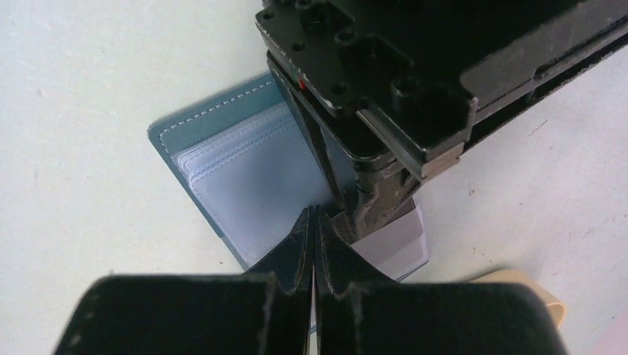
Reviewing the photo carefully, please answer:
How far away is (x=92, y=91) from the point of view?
0.345ft

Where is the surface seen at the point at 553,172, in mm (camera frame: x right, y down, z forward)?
(172, -4, 230)

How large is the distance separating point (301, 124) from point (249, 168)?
0.112ft

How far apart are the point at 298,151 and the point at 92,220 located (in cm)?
8.6

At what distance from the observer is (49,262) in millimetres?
126

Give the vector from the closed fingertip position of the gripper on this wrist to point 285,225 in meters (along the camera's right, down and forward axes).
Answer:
(-0.014, 0.006, 0.007)

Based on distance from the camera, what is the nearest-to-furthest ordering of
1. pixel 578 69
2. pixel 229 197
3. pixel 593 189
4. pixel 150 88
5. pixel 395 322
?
pixel 395 322 < pixel 578 69 < pixel 150 88 < pixel 229 197 < pixel 593 189

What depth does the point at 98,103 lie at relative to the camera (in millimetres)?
107

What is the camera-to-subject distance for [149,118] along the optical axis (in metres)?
0.115

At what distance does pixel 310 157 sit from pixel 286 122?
22 mm

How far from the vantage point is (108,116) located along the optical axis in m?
0.110

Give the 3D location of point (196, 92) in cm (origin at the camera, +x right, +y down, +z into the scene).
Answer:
(-4.4, -3.2, 11.7)

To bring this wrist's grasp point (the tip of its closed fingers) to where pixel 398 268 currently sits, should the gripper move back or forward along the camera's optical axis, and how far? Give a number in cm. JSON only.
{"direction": "forward", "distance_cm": 5.4}

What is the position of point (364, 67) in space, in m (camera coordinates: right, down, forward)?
(0.010, -0.023, 0.066)

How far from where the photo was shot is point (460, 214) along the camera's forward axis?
0.211 meters

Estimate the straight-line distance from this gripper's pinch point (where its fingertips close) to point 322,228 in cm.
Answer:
3.5

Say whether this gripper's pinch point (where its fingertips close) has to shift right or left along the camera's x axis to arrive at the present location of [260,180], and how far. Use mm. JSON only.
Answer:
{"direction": "left", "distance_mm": 23}

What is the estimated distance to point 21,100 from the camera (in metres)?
0.099

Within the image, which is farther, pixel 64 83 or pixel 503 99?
pixel 64 83

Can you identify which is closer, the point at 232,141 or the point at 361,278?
the point at 361,278

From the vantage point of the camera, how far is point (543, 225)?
0.853ft

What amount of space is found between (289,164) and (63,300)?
113 mm

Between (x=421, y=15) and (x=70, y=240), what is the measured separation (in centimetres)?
14.5

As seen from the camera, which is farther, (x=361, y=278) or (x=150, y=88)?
(x=150, y=88)

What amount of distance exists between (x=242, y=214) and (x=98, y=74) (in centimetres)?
7.6

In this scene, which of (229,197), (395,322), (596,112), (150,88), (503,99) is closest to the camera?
(395,322)

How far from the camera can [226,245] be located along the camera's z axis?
153 mm
